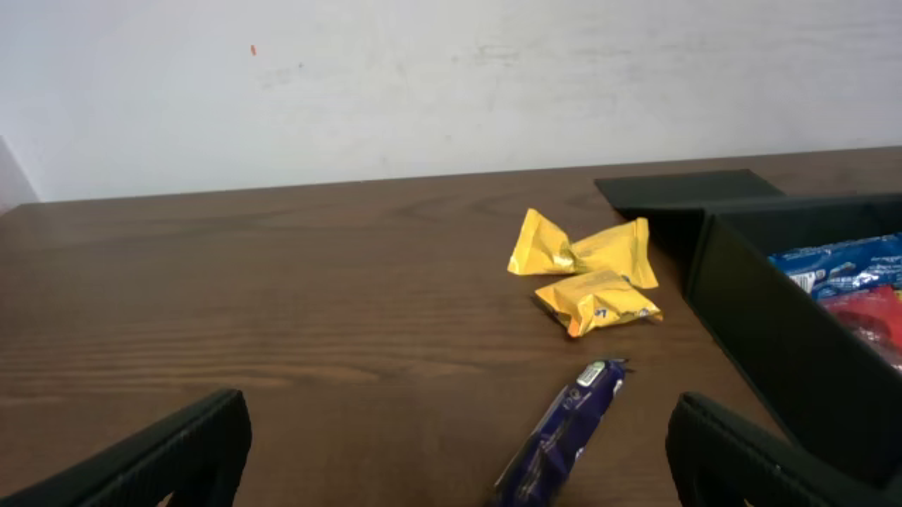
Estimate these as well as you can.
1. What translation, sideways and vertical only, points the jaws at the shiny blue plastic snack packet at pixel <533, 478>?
right by 0.040 meters, down by 0.129 meters
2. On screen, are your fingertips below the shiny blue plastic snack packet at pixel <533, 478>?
no
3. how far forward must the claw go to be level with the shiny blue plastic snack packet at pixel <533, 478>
0.085 meters
